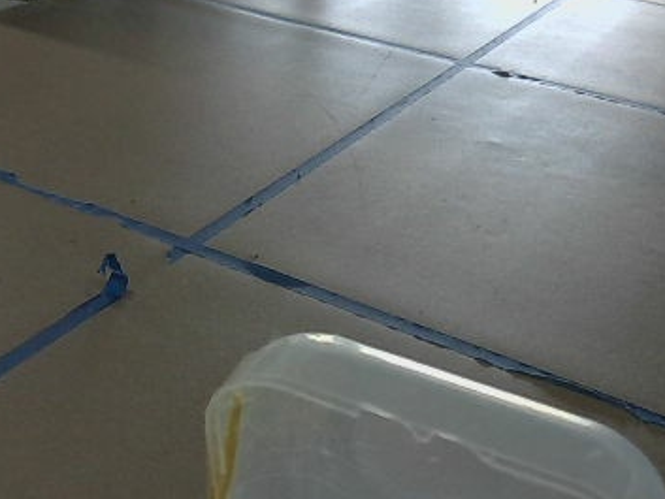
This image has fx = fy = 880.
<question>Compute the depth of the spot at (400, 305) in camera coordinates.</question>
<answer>45.4 cm</answer>
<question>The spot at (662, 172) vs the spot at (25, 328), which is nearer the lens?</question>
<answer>The spot at (25, 328)</answer>
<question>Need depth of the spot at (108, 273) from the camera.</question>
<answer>45.6 cm</answer>
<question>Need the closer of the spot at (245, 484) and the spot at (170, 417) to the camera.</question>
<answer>The spot at (245, 484)</answer>
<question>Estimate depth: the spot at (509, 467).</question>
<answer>16.0 cm</answer>
